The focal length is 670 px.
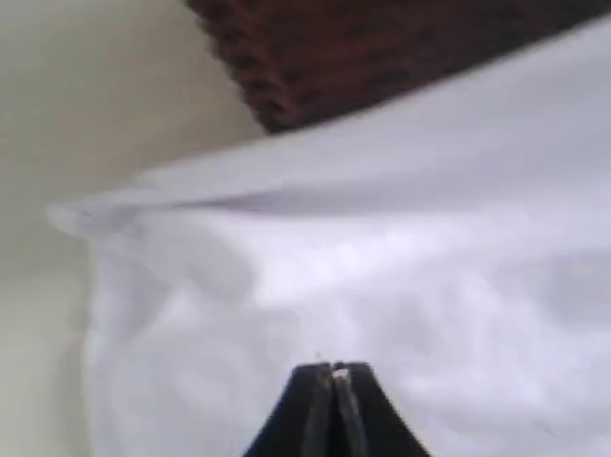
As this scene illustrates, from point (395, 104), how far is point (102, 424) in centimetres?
19.1

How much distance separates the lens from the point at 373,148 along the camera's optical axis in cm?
29.4

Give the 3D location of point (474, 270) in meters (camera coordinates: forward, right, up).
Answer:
(0.294, 0.074, -0.018)

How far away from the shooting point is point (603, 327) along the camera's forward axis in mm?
266

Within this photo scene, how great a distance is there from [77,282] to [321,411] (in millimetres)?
283

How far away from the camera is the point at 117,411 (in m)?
0.31

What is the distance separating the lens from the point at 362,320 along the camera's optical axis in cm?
29.6

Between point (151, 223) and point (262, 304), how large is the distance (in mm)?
85

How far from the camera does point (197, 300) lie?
0.33 meters

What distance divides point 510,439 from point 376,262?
9.6cm

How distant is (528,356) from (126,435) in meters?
0.17

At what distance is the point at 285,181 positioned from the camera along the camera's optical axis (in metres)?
0.33

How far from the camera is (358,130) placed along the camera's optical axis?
27.8cm

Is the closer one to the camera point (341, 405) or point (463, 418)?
point (341, 405)

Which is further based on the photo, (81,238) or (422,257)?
(81,238)

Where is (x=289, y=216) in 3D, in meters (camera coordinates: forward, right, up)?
(0.335, -0.008, 0.006)

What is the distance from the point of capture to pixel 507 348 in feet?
0.89

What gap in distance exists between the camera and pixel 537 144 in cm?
30.8

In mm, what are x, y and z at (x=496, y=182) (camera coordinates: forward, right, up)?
(313, 89, 21)

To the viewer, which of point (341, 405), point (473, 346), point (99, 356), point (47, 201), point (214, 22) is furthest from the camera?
point (47, 201)

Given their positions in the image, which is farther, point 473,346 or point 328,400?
point 473,346

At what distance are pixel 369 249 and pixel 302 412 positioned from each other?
220 mm

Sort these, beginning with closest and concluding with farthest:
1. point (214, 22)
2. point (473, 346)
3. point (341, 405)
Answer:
point (341, 405) → point (214, 22) → point (473, 346)
